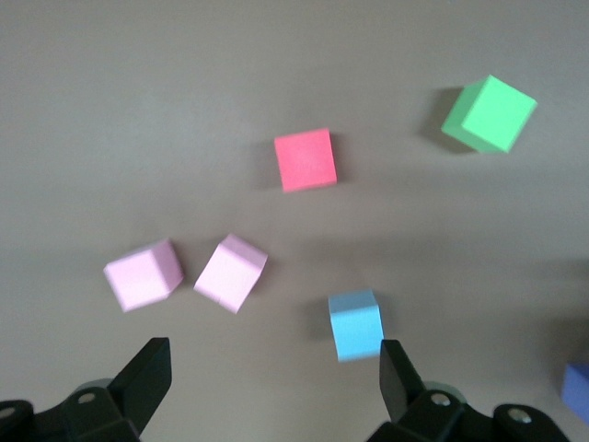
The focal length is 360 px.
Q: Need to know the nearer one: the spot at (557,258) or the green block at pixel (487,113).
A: green block at pixel (487,113)
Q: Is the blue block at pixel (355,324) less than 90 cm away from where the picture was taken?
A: yep
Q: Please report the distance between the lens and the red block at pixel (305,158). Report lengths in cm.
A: 40.1
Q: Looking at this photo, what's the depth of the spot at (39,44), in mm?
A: 438
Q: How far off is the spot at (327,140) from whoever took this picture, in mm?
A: 397
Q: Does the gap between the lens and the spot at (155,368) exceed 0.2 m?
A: nope
